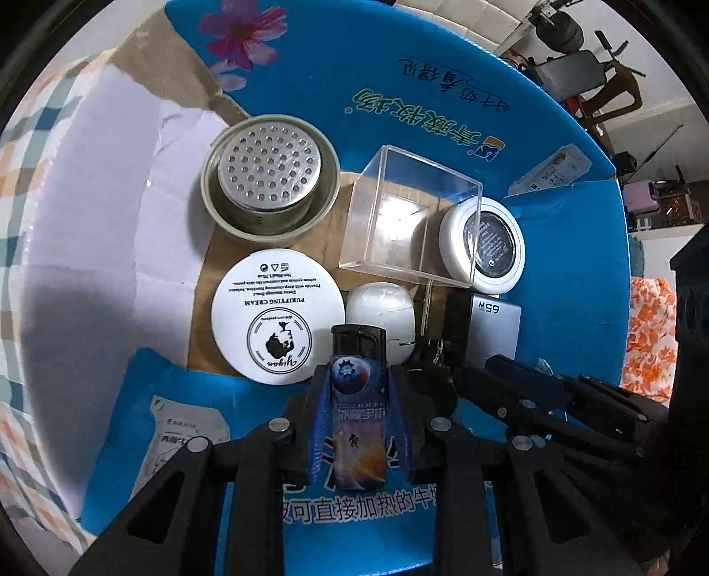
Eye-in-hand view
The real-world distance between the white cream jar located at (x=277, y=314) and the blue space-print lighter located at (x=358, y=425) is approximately 0.064 m.
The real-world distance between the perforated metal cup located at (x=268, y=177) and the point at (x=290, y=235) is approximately 0.030 m.
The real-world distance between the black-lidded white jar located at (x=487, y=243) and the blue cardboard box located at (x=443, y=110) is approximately 0.096 m.
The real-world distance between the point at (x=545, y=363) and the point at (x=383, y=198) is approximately 0.183 m.
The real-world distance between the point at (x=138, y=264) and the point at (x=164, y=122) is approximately 0.078 m.
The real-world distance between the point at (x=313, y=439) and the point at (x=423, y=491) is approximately 0.085 m.
